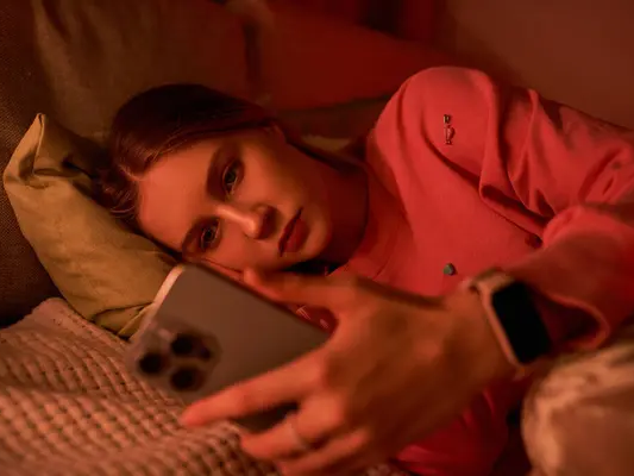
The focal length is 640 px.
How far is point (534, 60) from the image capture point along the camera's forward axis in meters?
1.47

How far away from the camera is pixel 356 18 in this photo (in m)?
1.59

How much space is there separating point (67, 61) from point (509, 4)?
1001 millimetres

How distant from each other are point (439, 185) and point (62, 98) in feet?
2.05

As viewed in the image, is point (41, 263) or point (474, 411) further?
point (41, 263)

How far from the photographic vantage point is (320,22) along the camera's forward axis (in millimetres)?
1289

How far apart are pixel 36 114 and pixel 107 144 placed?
0.38 feet

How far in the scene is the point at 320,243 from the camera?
0.90 meters

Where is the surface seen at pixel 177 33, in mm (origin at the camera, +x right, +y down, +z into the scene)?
(-247, -362, 1136)

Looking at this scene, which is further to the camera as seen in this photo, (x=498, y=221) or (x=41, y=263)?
(x=41, y=263)

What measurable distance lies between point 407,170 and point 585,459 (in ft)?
1.77

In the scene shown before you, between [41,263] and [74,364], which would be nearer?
[74,364]

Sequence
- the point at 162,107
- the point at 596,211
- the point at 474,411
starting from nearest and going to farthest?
1. the point at 596,211
2. the point at 474,411
3. the point at 162,107

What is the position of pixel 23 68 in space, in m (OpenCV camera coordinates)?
(-0.46, -0.27, 1.01)

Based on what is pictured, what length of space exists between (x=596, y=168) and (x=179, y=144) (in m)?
0.54

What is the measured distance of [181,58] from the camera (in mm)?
1129

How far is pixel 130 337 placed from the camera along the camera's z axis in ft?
3.20

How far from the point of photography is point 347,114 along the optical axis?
1352 millimetres

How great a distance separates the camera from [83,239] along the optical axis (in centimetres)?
97

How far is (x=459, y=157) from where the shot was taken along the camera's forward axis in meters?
0.88

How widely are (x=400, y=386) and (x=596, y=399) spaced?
146 millimetres

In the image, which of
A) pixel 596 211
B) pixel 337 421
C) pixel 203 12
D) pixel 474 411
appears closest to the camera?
pixel 337 421

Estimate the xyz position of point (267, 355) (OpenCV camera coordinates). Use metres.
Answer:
(-0.04, 0.10, 0.56)
